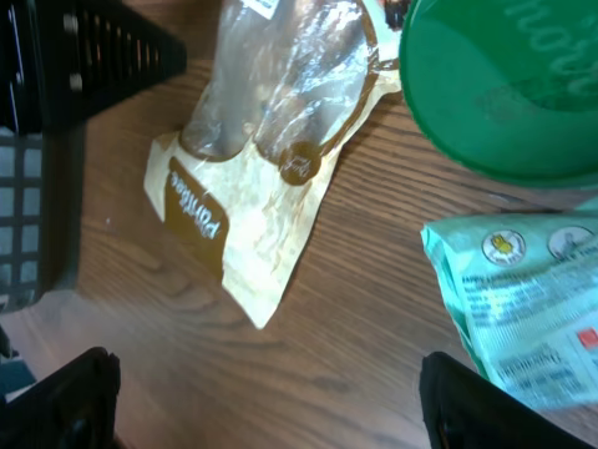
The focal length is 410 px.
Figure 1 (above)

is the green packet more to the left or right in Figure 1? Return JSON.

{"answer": "right"}

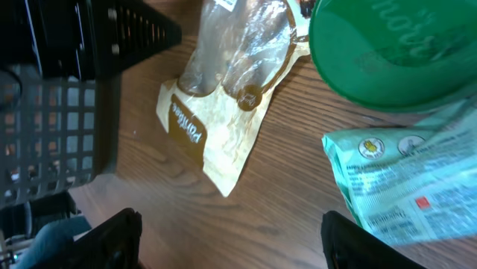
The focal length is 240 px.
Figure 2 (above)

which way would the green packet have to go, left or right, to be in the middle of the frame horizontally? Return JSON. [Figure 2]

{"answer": "left"}

